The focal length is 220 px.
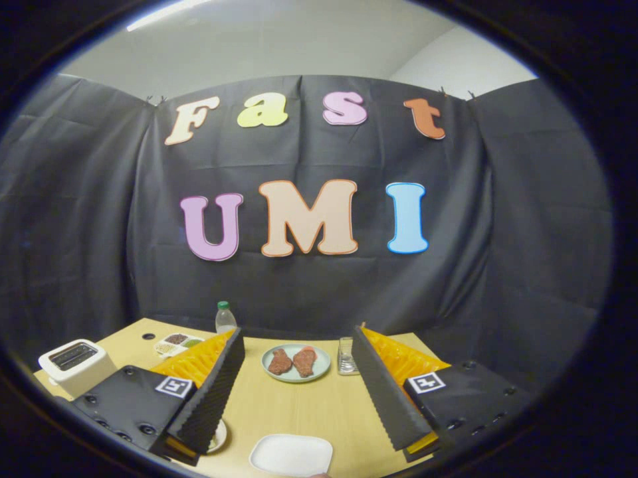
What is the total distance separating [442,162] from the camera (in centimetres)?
79.6

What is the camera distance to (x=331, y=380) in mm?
460

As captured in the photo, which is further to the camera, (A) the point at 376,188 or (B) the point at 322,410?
(A) the point at 376,188

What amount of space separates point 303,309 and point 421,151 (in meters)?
0.89

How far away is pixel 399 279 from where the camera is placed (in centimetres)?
79.0

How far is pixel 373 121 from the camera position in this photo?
793mm

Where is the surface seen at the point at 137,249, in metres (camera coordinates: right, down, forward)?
(-0.843, 0.045, 0.761)

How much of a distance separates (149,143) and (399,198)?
4.095ft

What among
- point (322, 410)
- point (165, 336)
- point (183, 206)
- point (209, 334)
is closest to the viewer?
point (322, 410)

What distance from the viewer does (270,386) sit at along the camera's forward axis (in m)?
0.42

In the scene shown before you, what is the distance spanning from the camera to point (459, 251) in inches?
31.33

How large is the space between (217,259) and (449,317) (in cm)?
104.6

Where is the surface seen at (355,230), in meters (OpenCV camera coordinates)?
(0.134, -0.038, 0.784)

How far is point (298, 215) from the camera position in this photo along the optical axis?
2.549ft

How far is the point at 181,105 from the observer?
787mm

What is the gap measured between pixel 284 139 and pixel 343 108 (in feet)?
1.07

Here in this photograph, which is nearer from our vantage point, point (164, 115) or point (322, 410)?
point (322, 410)

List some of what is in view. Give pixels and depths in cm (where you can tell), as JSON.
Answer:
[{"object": "white toaster", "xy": [76, 362]}, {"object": "clear glass", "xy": [346, 356]}, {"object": "pale green plate", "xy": [296, 363], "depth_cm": 52.0}, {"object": "small divided tray", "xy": [177, 343], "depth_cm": 51.2}, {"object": "small dish", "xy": [217, 437]}, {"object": "white plate", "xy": [291, 455]}]
